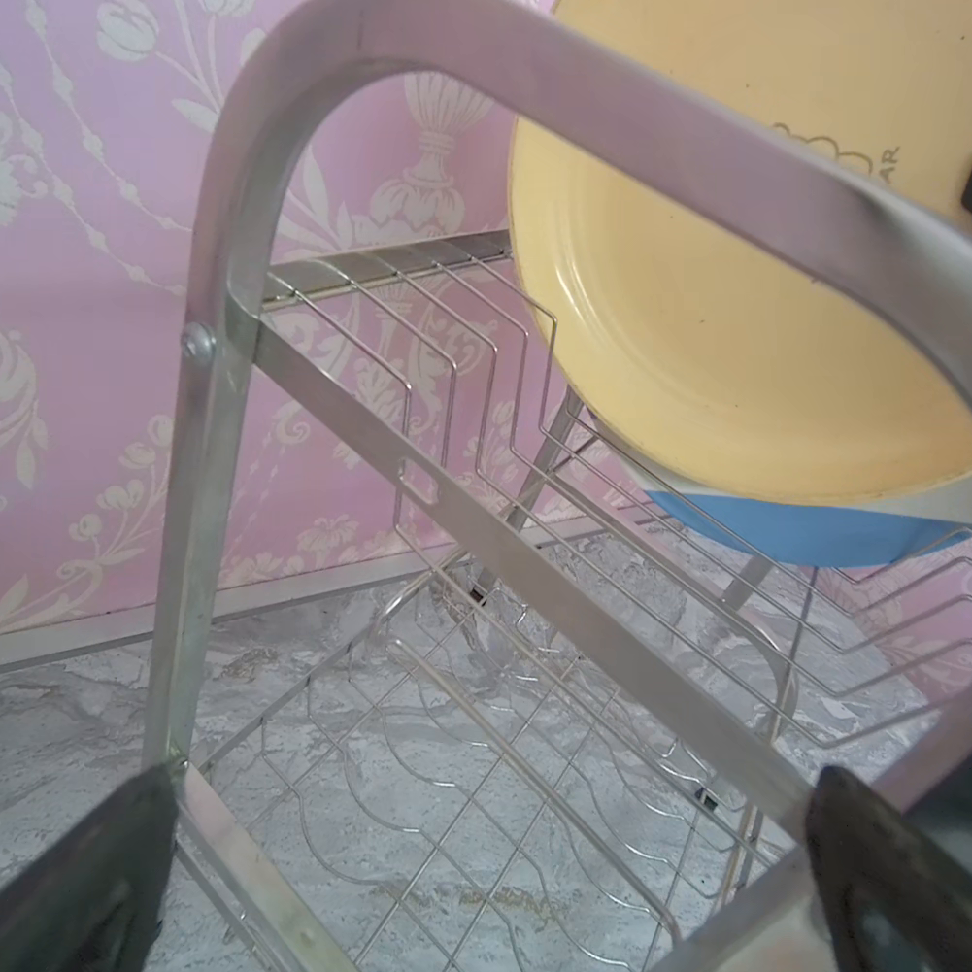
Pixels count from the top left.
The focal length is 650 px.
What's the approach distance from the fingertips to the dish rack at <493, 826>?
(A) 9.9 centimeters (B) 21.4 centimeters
(B) 21.4 centimeters
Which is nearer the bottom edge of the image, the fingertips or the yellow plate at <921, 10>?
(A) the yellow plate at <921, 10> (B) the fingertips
(B) the fingertips
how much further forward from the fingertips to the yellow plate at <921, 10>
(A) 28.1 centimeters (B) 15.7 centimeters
(B) 15.7 centimeters
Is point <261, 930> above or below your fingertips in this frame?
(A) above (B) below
(B) below
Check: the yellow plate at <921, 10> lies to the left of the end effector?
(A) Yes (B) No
(B) No
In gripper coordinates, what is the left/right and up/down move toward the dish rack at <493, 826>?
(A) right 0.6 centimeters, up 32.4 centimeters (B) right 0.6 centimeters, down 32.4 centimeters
(B) right 0.6 centimeters, down 32.4 centimeters
